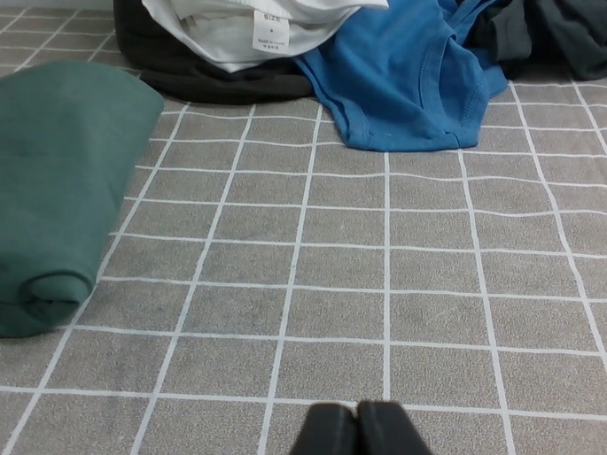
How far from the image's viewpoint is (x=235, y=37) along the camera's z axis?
1.874 ft

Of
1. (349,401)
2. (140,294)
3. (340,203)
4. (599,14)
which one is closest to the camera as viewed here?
(349,401)

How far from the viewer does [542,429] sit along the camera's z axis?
0.310m

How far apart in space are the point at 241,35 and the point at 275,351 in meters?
0.292

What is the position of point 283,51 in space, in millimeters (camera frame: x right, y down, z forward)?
(-14, -123, 570)

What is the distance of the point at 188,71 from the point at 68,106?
15.8 cm

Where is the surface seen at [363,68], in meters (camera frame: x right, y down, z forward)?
(0.043, -0.114, 0.579)

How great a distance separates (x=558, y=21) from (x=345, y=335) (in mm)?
354

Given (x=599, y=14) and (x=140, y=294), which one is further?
(x=599, y=14)

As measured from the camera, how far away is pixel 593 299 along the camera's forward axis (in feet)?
1.254

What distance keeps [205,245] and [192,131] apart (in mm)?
142

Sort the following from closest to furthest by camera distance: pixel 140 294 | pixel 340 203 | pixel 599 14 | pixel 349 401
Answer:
1. pixel 349 401
2. pixel 140 294
3. pixel 340 203
4. pixel 599 14

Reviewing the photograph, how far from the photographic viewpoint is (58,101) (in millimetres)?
440

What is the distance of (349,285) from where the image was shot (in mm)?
392

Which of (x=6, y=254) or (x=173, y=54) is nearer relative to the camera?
(x=6, y=254)

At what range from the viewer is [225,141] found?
0.528 meters

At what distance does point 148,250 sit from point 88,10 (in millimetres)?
421

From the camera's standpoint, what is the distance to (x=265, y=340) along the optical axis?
1.165 ft

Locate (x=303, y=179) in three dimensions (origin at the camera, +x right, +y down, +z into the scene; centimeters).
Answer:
(0.0, -2.9, 48.6)

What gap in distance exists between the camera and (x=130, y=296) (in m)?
0.382

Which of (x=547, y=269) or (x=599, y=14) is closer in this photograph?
(x=547, y=269)

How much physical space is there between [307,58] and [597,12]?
8.62 inches

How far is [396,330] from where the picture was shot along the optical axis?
0.362m
